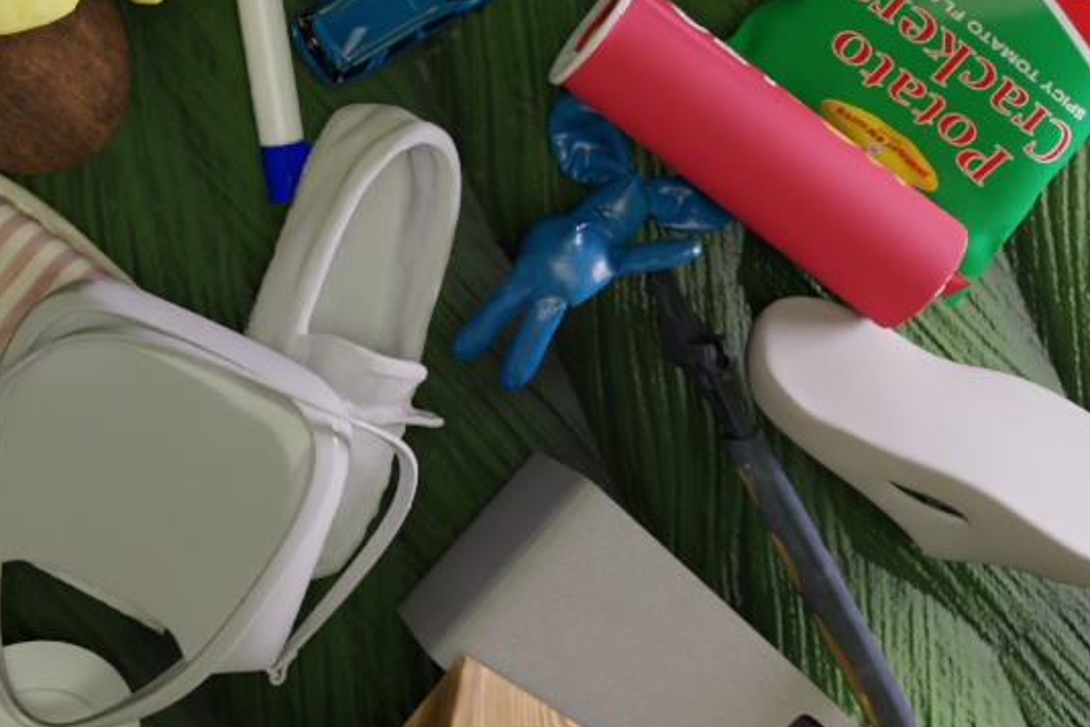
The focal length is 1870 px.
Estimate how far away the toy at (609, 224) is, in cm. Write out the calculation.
Edge pixels: (626, 136), (455, 358)
Physical size ≈ 14.5 cm
Size in the image = √((626 − 455)² + (358 − 136)²) = 280 px
Depth = focal length × physical size ÷ size in the image = 1870 × 14.5 ÷ 280 = 96.8 cm
